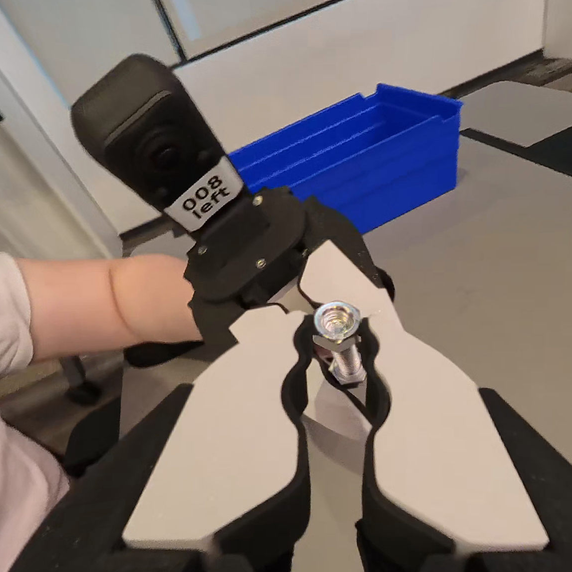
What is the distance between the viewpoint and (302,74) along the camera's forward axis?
2.799 m

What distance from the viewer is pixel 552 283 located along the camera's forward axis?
1.134 feet

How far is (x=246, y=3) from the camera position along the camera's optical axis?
8.652 feet

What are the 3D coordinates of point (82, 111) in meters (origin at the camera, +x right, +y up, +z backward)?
(-0.071, 0.061, -0.172)

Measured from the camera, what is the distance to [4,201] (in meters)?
2.496

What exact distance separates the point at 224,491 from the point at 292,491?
1.2cm

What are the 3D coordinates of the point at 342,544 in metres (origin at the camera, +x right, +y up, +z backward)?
(0.038, -0.171, -0.239)

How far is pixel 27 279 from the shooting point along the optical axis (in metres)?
0.417

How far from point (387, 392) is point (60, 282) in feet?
1.370

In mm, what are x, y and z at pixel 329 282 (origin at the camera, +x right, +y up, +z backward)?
(22, 0, -190)

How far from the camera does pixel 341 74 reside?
2850mm

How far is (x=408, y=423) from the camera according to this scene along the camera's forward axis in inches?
3.05

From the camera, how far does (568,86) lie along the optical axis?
8.254 ft

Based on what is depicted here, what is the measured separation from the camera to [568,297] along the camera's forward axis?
1.069 feet
